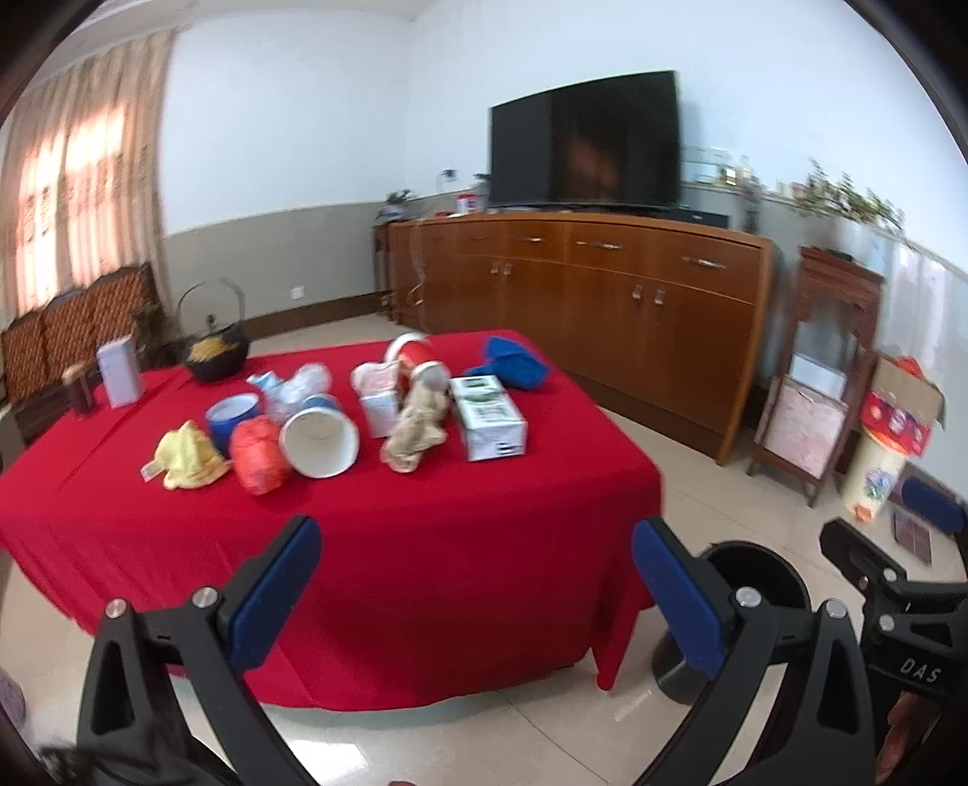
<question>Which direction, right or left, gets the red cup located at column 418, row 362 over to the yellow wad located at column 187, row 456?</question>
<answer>left</answer>
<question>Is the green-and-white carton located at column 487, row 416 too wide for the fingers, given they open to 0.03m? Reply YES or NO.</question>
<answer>YES</answer>
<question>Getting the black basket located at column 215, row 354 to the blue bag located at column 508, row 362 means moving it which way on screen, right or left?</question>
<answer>right</answer>
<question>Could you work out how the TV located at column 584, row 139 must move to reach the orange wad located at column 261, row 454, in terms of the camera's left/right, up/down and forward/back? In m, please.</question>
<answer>left: 0.706, down: 1.308, back: 1.025</answer>
